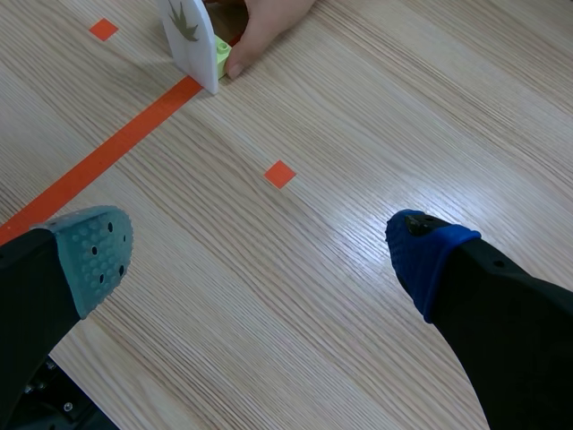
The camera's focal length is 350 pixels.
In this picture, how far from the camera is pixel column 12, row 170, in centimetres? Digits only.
27.5
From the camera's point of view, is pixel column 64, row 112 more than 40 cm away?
Nope.
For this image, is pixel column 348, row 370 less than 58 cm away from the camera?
Yep.
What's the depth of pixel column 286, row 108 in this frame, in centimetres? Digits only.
32.2
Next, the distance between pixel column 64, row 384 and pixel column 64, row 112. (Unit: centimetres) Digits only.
21.6
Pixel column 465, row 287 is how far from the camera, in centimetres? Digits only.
8.5
